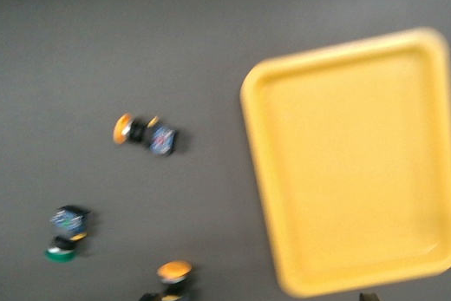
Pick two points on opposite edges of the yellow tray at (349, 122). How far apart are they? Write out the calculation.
Real size ≈ 34.0 cm
Edge pixels: (338, 46), (385, 282)
Size in the image = √((385 − 338)² + (282 − 46)²) = 241 px
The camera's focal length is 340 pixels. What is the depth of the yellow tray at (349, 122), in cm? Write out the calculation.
Distance = focal length × real size ÷ size in the image = 340 × 34.0 ÷ 241 = 48.0 cm
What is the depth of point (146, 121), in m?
0.48
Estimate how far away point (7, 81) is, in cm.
46.8
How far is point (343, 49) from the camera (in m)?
0.43
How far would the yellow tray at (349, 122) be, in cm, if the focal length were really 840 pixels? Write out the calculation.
Distance = focal length × real size ÷ size in the image = 840 × 34.0 ÷ 241 = 118.5 cm
